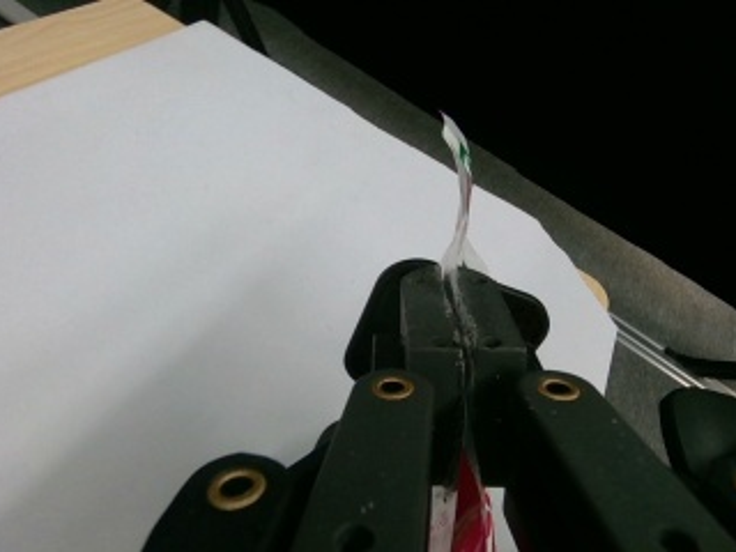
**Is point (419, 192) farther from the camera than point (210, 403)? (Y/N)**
Y

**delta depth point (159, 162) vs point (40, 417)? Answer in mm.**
125 mm

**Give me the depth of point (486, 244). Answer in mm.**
447 mm

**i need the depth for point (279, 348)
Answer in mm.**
332 mm

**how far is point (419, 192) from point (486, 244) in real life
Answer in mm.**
79 mm

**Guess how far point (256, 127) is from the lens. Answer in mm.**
452 mm

